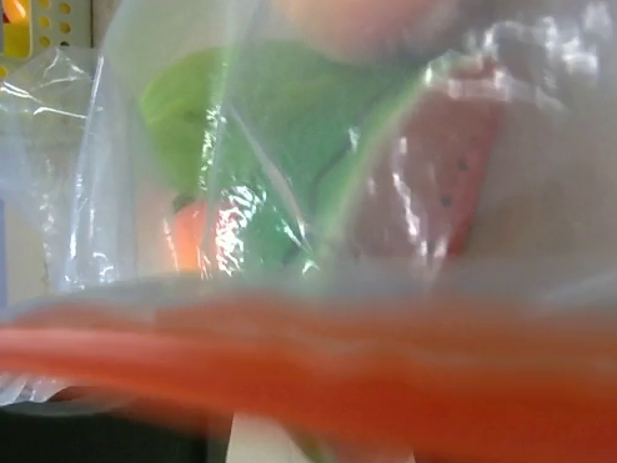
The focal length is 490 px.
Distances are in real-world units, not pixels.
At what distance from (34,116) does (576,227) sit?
1.141 feet

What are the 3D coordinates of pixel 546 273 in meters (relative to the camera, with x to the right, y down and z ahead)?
(0.079, 0.014, 0.158)

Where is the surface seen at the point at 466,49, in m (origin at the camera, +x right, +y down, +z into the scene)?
(0.058, -0.066, 0.178)

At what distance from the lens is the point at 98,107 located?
0.375 m

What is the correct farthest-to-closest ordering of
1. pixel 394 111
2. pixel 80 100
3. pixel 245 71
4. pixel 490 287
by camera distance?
pixel 80 100 → pixel 245 71 → pixel 394 111 → pixel 490 287

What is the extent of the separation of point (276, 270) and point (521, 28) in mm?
138

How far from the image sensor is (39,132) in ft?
1.193

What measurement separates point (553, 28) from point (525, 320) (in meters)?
0.096

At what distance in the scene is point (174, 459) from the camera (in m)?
0.069

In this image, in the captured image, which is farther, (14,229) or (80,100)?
(14,229)

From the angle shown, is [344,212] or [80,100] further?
[80,100]

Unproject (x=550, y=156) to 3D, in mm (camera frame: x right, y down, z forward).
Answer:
(79, -24, 157)

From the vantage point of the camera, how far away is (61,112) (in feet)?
1.160

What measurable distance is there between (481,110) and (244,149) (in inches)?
4.50

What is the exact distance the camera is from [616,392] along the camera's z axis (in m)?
0.132

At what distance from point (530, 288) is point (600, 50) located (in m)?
0.077

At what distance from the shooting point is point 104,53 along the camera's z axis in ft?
1.230

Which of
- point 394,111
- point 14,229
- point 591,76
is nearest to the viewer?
point 591,76

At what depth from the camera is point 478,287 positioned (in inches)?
6.93

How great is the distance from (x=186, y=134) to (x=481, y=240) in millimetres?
165

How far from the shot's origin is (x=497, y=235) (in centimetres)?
17.2

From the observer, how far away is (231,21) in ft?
0.908

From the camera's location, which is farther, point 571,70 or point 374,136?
point 374,136
